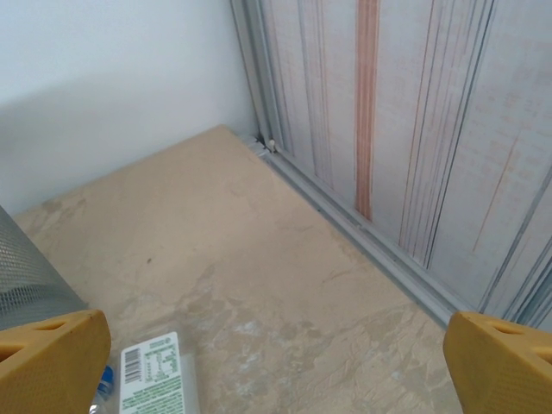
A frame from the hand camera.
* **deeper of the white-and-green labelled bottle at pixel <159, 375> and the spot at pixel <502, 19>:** The white-and-green labelled bottle at pixel <159, 375>.
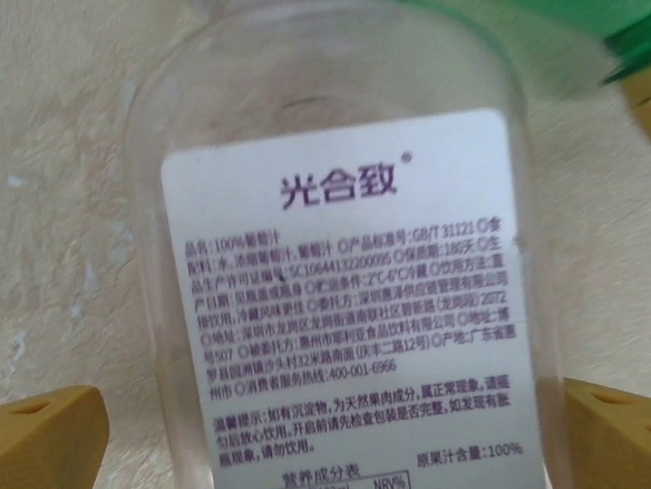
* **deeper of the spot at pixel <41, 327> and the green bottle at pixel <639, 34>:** The spot at pixel <41, 327>.
